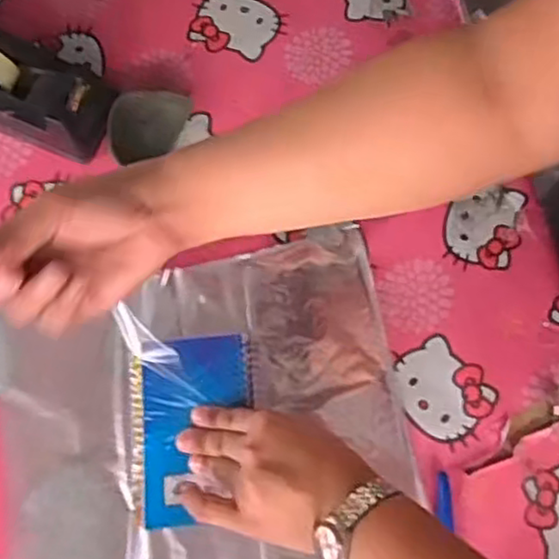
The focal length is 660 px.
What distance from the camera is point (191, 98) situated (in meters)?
0.613

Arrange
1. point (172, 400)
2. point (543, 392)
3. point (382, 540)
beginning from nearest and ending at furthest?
point (382, 540) < point (172, 400) < point (543, 392)

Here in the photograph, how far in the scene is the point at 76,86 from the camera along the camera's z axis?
1.734 ft

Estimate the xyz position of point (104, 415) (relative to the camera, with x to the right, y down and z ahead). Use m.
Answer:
(-0.146, 0.107, 0.585)

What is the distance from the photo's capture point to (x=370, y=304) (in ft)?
1.965

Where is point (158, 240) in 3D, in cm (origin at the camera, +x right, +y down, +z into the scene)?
(-7.4, -2.7, 41.0)

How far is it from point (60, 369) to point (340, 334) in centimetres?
24.1

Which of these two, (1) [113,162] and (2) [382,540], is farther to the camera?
(1) [113,162]

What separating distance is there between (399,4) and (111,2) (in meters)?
0.295

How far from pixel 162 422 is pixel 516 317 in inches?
12.34

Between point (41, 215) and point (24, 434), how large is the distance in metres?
0.266

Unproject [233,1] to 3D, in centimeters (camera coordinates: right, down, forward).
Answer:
(-4.7, -28.4, 62.7)

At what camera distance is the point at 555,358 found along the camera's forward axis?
597 mm

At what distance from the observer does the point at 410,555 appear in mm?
399

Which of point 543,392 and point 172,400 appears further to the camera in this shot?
point 543,392

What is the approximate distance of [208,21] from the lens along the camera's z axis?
24.62 inches

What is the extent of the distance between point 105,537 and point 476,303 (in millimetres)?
359

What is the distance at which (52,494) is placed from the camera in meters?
0.580

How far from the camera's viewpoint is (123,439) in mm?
582

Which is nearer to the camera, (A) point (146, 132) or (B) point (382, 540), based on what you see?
(B) point (382, 540)

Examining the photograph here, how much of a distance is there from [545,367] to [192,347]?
0.307 m

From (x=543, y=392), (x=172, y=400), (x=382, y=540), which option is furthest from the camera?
(x=543, y=392)

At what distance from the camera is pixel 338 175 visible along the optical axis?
1.230 ft
